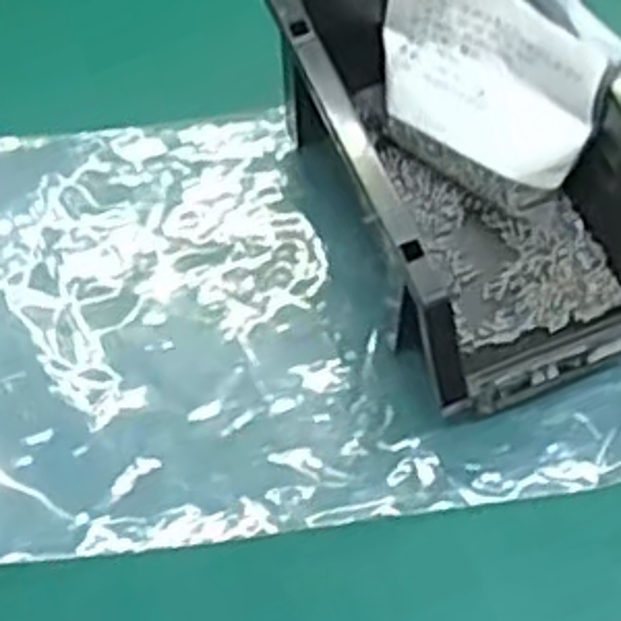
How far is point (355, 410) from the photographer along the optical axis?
1.406 feet

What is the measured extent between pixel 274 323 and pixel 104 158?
103 millimetres

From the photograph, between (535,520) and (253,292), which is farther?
(253,292)

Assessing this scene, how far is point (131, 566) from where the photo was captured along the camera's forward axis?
40.0 cm

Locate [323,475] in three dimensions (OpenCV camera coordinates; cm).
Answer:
(0.5, 6.0, 41.6)

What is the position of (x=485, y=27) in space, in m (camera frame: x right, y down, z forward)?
(0.062, -0.101, 0.431)

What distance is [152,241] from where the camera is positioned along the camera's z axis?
459 millimetres

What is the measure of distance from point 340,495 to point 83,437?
0.096 metres

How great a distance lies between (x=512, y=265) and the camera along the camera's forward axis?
0.444m

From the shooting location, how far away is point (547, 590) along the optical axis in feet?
1.293

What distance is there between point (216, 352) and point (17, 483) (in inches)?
3.47

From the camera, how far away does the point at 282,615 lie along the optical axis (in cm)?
39.2

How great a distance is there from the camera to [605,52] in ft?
1.291

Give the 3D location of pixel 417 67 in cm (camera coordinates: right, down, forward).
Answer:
(4.0, -9.0, 44.6)

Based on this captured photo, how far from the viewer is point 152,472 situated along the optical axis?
16.31 inches

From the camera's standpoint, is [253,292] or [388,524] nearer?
[388,524]

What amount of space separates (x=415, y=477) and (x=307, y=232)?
0.109 m

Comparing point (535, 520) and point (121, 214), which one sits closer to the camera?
point (535, 520)

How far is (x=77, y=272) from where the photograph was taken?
0.449 meters

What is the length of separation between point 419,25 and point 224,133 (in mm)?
90

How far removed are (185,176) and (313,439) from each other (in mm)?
125
